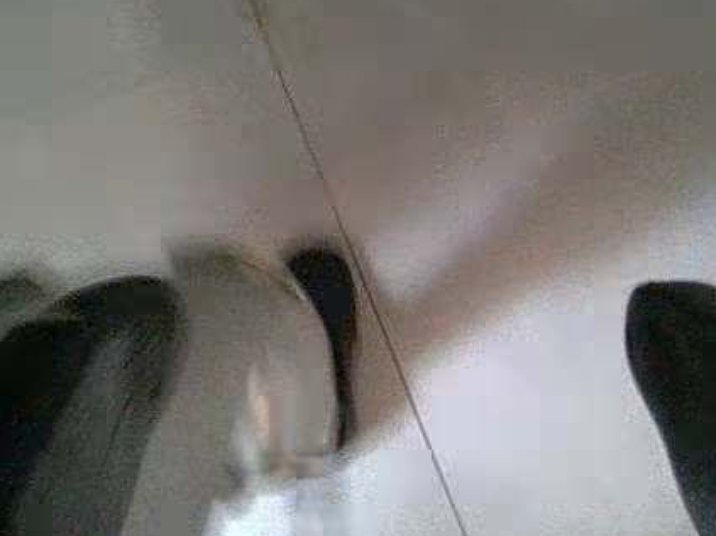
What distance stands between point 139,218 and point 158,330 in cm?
57.6

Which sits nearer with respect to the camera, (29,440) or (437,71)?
(29,440)

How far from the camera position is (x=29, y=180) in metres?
0.646

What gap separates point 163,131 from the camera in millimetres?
631

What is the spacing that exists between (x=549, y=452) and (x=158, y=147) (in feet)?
1.512

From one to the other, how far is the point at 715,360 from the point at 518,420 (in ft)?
1.927

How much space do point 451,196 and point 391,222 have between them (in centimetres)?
5.9

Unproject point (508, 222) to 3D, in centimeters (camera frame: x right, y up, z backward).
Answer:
(13.9, 4.2, -62.9)

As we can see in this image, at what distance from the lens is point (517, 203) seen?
627 mm

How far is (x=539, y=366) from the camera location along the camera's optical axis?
63.6 cm

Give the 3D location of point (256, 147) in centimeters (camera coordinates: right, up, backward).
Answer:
(-9.2, 11.0, -62.6)

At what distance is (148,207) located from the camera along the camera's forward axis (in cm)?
63.7

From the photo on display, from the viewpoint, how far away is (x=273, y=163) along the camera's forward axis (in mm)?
626

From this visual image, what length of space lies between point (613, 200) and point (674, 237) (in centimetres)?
6.7

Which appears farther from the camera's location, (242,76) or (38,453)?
(242,76)

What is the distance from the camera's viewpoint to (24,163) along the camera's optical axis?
64.5 centimetres

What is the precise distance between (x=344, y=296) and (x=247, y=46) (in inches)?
9.68

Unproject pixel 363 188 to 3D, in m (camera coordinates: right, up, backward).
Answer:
(0.005, 0.073, -0.626)

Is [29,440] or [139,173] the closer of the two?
[29,440]

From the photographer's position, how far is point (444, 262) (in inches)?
24.83

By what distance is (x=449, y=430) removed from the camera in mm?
642
